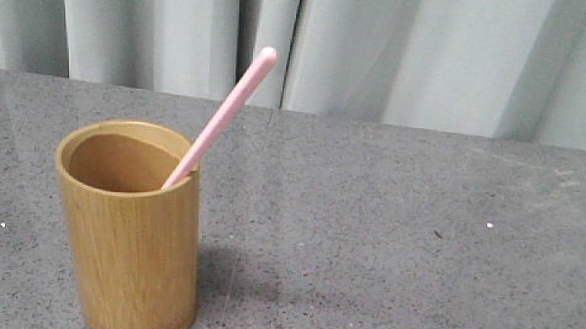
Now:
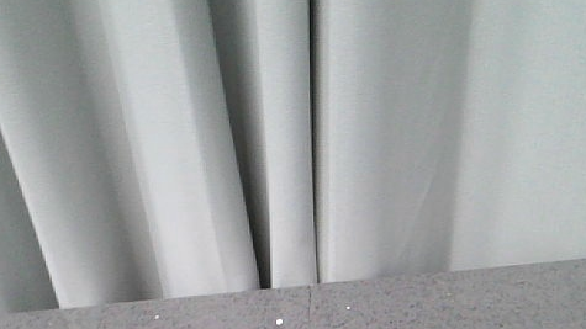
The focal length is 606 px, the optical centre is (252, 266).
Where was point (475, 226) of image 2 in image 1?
[406, 93]
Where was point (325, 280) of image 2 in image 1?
[285, 108]
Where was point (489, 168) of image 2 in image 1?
[427, 48]
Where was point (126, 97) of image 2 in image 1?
out of view
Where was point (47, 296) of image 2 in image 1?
[59, 67]
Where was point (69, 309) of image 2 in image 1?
[79, 81]
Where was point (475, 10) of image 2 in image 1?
out of view
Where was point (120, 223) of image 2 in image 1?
[134, 19]
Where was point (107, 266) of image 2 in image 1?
[117, 53]
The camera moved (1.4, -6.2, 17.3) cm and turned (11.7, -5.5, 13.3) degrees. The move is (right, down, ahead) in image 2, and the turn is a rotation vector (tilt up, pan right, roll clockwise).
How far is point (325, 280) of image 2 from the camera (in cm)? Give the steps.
Same point in image 1: (285, 108)
Lens distortion: small
With the camera's turn undone = (285, 108) rotated by (-11.7, 5.5, -13.3) degrees = (319, 224)
Parallax in y = 224 − 280 = -56 px
Pixels from centre = 224 − 266 = -42 px
Depth = (focal length × move down − pixels from centre × move ahead) / parallax = (606 × (-6.2) − (-42) × 17.3) / (-56) = (-3757.2 − (-726.6)) / (-56) = -3030.6 / (-56) = 54.1 cm
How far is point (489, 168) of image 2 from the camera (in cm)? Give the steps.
Same point in image 1: (427, 48)
Lens distortion: small
With the camera's turn undone = (427, 48) rotated by (-11.7, 5.5, -13.3) degrees = (440, 136)
Parallax in x = 440 − 489 = -49 px
Pixels from centre = 440 − 252 = 188 px
Depth = (focal length × move right − pixels from centre × move ahead) / parallax = (606 × 1.4 − 188 × 17.3) / (-49) = (848.4 − 3252.4) / (-49) = -2404 / (-49) = 49.1 cm
